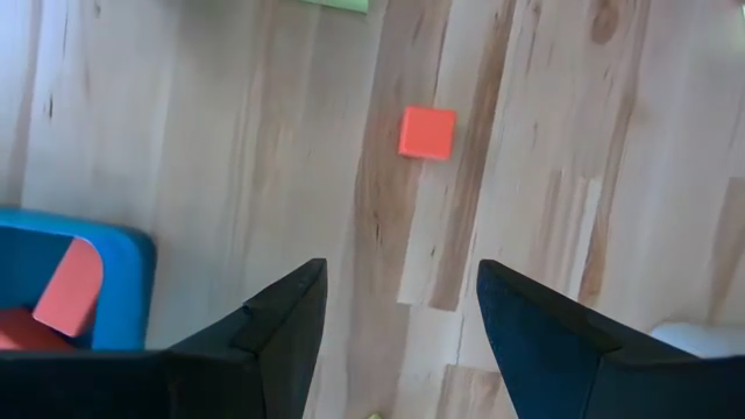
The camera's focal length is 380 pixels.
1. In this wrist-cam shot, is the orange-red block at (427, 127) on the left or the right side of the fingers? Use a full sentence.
With the gripper as reference, the orange-red block at (427, 127) sits to the right.
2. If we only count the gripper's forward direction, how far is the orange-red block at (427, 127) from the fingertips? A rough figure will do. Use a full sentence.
The axial distance from the jaws to the orange-red block at (427, 127) is 6 in.
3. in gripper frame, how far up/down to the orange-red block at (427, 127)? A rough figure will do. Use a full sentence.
The gripper's vertical error to the orange-red block at (427, 127), expressed in its own frame, is 1 in up.
